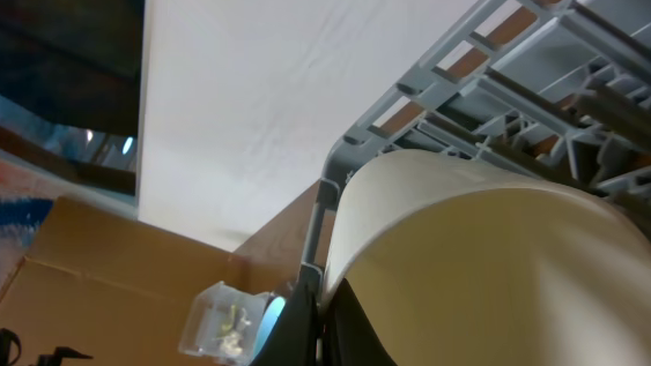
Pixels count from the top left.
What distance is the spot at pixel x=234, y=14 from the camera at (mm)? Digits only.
451
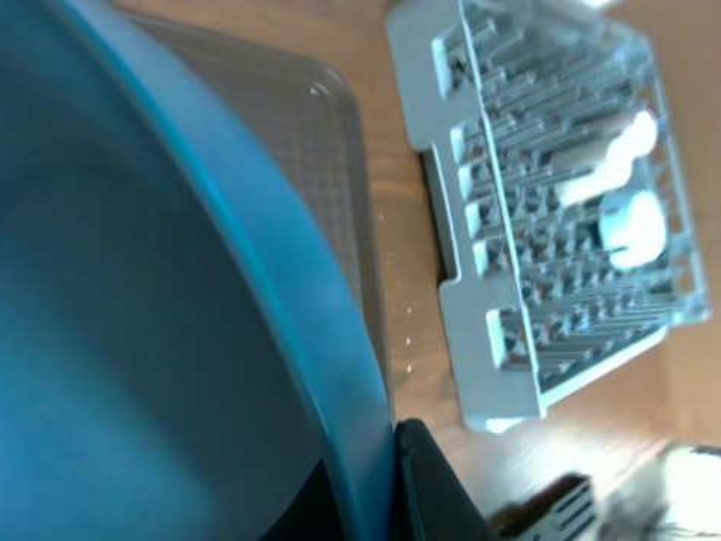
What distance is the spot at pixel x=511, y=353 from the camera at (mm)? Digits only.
487
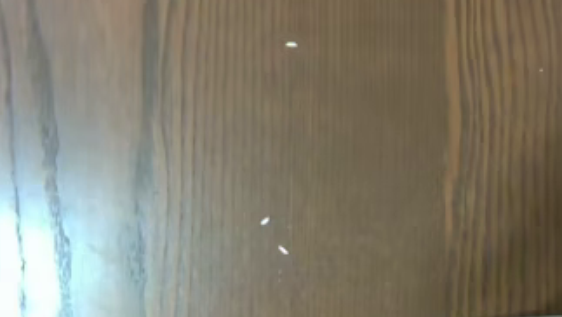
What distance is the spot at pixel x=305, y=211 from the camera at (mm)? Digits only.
368
